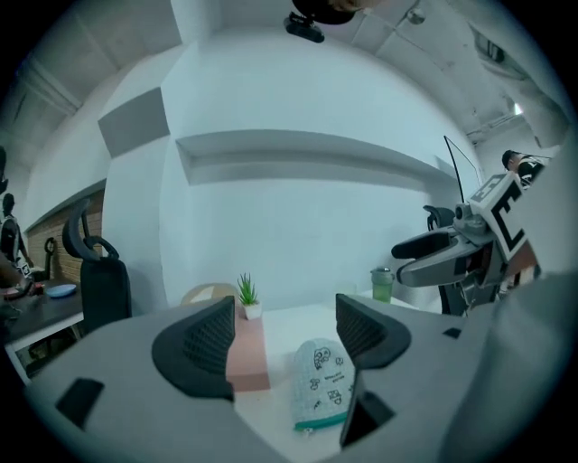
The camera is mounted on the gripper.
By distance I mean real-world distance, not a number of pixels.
1. how far the spot at pixel (327, 271) from the spot at pixel (209, 124)
About 845 mm apart.
2. how far the spot at pixel (168, 212) from the spot at pixel (362, 142)
About 896 mm apart.
3. how far the spot at pixel (213, 212) from the spot at pixel (175, 270)
About 296 mm apart.
4. What's the distance from my viewpoint to the spot at pixel (319, 260)?
The camera is 639 mm from the spot at pixel (319, 260).
